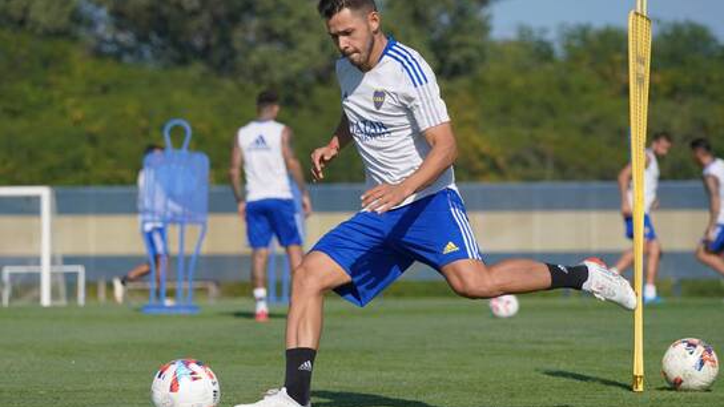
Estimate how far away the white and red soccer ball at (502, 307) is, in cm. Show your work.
Edge pixels: (489, 306), (519, 306)
True size ≈ 35.3 cm
Size in pixels = 519 - 489 = 30 px
Focal length ≈ 1580 px
Depth = focal length × true size / size in pixels = 1580 × 35.3 / 30 = 1859.1 cm
